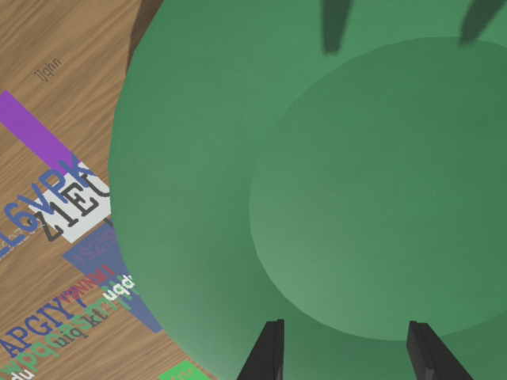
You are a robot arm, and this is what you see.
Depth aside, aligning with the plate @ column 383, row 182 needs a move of 2.1 centimetres right and 3.3 centimetres up.
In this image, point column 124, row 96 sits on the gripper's left.
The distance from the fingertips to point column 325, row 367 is 9.4 centimetres.
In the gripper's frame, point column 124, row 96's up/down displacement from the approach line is 7.3 centimetres up.
